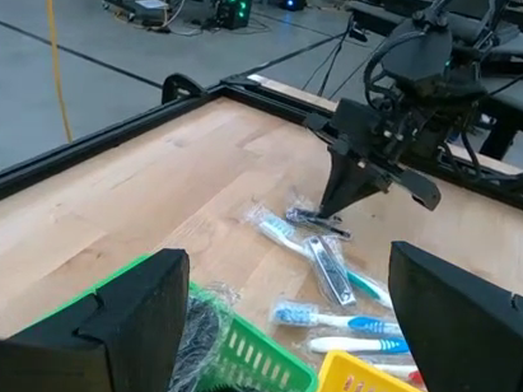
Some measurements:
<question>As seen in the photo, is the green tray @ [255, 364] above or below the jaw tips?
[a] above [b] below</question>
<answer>[b] below</answer>
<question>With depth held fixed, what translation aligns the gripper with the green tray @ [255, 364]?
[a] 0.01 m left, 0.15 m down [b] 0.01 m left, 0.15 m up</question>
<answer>[a] 0.01 m left, 0.15 m down</answer>
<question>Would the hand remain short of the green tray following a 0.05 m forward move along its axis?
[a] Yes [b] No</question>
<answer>[a] Yes</answer>
